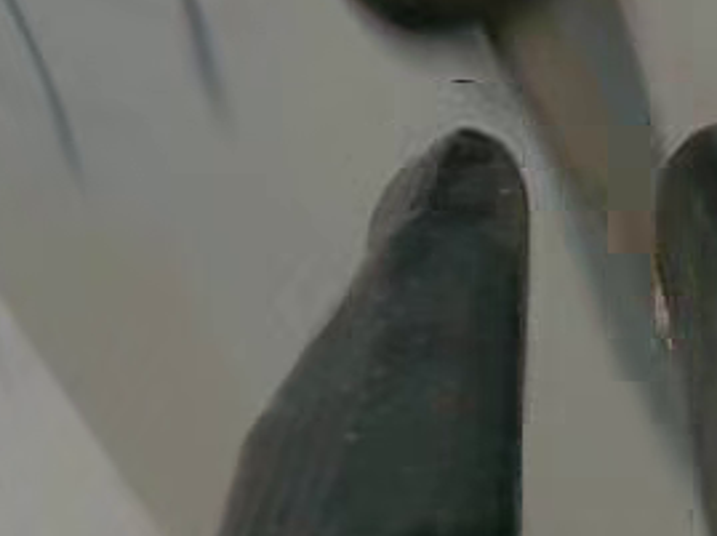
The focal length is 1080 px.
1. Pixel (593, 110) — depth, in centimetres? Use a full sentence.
From where the picture was taken, pixel (593, 110) is about 12.4 cm away.
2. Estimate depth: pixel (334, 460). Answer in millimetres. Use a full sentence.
The distance between the lens and pixel (334, 460) is 63 mm.
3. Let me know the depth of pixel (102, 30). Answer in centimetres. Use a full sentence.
From where the picture was taken, pixel (102, 30) is about 20.0 cm away.
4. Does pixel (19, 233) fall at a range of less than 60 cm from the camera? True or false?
True
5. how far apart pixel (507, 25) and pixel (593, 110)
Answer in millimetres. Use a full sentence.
Measured point to point, pixel (507, 25) and pixel (593, 110) are 14 mm apart.
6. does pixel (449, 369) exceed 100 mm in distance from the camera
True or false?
False
